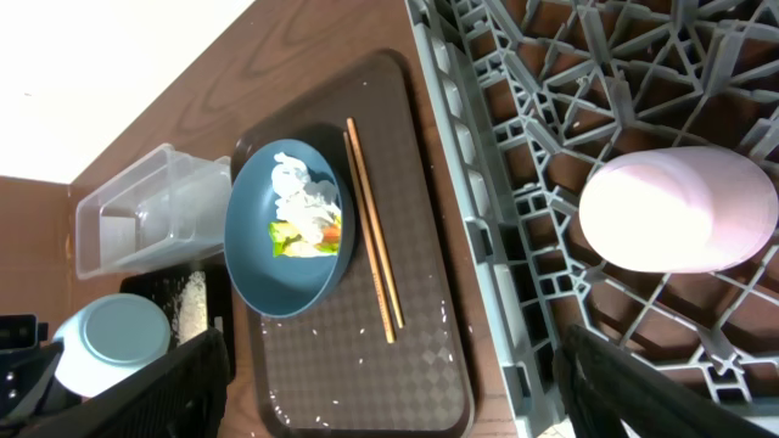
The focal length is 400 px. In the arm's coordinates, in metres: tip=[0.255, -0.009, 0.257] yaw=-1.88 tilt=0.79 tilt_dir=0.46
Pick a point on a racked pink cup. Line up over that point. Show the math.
Racked pink cup: pixel (679, 205)
Spot straight below the gripper: (574, 294)
Error right in the picture ≈ 0.064 m
Error up in the picture ≈ 0.050 m
Picture right, in the arm's axes = (cos(yaw), sin(yaw)) = (cos(-1.88), sin(-1.88)) = (-0.304, -0.953)
Picture up, in the arm's axes = (-sin(yaw), cos(yaw)) = (0.953, -0.304)
Move = error right · picture right + error up · picture up = 0.064 · (-0.304, -0.953) + 0.050 · (0.953, -0.304) = (0.028, -0.076) m
Target = tip + move = (0.255, -0.009) + (0.028, -0.076) = (0.283, -0.085) m
Distance to move = √(0.028² + (-0.076)²) = 0.081 m
Already lined up (within 0.02 m)? 0.081 ≥ 0.02, so no
